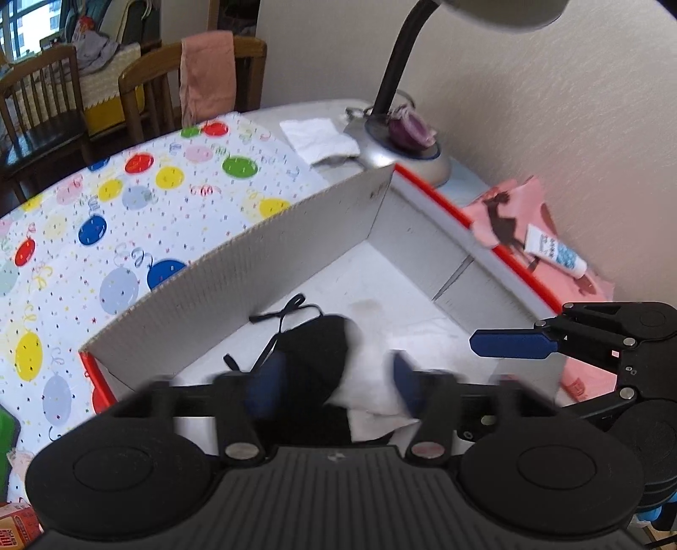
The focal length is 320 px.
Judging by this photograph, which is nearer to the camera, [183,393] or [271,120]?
[183,393]

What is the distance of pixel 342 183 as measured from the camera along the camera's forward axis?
0.769 ft

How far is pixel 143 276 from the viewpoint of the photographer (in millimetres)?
270

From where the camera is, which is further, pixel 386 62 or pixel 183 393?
pixel 386 62

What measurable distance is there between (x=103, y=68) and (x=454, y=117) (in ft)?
5.298

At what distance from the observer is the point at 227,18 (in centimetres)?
217.5

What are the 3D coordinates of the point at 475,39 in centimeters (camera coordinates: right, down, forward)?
(24.6, -42.5, 39.3)

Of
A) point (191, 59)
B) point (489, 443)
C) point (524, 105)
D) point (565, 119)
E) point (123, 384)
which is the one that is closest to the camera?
point (489, 443)

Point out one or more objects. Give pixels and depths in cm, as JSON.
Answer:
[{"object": "box", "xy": [271, 253], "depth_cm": 22.3}]

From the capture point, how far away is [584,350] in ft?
0.426

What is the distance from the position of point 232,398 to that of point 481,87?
1.976ft

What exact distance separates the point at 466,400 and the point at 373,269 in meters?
0.254

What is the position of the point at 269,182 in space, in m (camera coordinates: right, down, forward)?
(-0.082, -0.122, 0.374)

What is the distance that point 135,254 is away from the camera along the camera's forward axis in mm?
281

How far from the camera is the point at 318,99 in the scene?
73.7 centimetres

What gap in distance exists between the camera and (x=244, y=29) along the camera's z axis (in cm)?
222.7

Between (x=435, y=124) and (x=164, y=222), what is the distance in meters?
0.525

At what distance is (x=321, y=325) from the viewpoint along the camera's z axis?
10.40 inches
